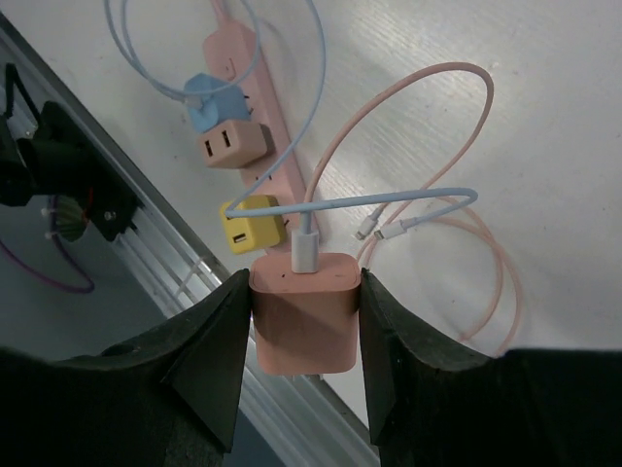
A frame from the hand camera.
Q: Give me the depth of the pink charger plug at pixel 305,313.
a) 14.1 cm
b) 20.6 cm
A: a
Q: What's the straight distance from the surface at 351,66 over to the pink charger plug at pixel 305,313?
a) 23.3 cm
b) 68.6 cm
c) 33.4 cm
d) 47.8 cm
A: a
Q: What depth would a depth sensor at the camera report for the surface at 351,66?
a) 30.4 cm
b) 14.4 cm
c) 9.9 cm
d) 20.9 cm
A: a
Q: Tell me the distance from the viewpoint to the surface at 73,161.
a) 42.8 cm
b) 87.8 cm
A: a
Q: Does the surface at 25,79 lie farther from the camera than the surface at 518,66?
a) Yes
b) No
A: a
